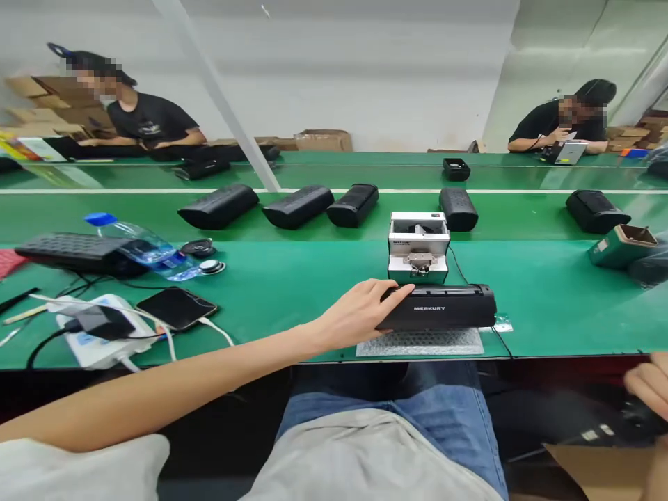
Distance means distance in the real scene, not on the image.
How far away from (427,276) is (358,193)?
1.456ft

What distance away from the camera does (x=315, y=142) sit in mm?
2903

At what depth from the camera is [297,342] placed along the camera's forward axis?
32.8 centimetres

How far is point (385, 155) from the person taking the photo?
4.243 feet

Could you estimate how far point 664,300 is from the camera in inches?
11.01

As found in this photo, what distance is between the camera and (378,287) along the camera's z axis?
348 millimetres

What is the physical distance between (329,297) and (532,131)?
1930 millimetres

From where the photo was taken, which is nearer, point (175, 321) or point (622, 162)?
point (175, 321)

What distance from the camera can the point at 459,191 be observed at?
63.9cm

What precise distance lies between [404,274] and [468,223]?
32.3 cm

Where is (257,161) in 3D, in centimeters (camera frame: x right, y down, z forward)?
(-25.9, -43.8, 94.3)

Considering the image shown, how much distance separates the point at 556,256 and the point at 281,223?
0.82m

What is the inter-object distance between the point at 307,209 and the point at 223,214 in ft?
0.85

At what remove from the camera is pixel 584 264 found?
16.05 inches

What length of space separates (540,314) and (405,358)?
12.37 inches

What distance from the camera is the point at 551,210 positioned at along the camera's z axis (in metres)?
0.63

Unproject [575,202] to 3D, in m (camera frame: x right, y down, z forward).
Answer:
(0.836, -0.233, 0.546)

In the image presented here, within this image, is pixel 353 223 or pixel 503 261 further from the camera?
pixel 353 223

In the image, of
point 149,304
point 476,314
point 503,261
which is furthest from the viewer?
point 149,304

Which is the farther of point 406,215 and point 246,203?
point 246,203

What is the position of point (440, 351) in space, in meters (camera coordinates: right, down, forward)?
(0.182, 0.238, 0.349)

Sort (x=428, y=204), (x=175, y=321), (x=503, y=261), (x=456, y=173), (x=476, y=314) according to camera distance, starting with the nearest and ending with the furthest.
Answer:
1. (x=476, y=314)
2. (x=503, y=261)
3. (x=175, y=321)
4. (x=428, y=204)
5. (x=456, y=173)

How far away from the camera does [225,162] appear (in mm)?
1459
